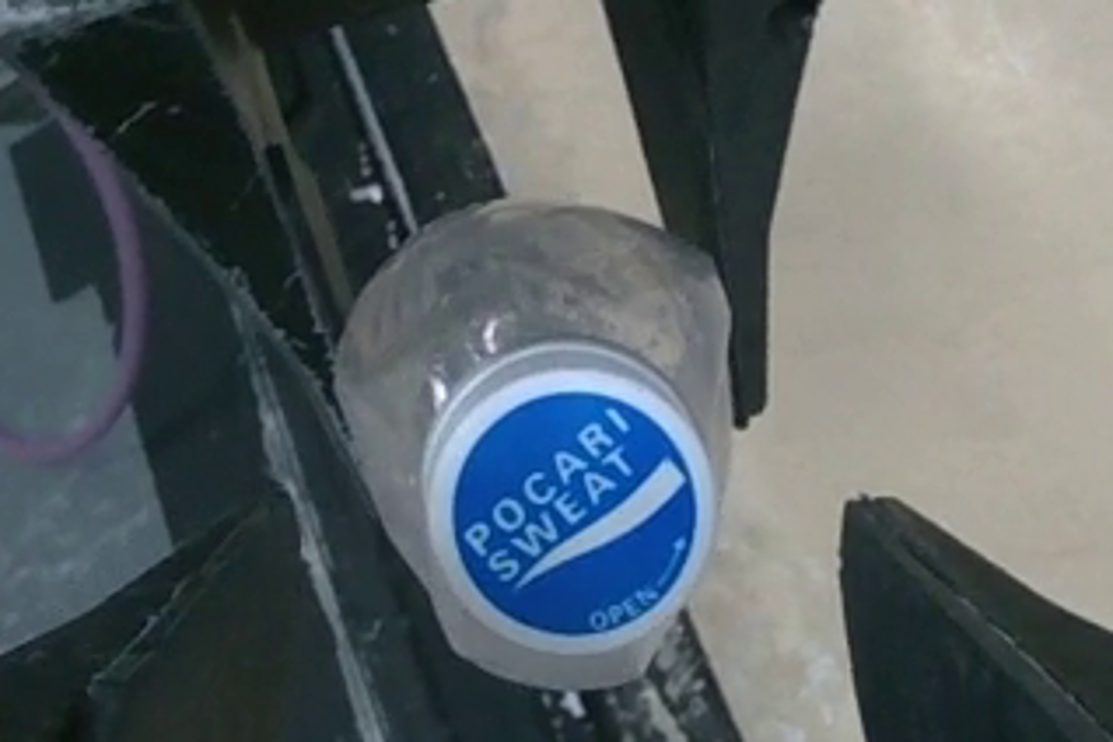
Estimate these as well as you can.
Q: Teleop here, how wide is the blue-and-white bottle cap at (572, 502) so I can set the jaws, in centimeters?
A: It's about 2.9 cm across.
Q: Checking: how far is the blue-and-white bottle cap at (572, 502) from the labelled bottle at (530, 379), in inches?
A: Close to 0.5 in.
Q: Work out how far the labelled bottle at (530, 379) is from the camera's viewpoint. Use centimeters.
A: 15.3 cm.
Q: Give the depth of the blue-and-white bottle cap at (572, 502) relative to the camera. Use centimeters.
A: Depth: 15.1 cm.
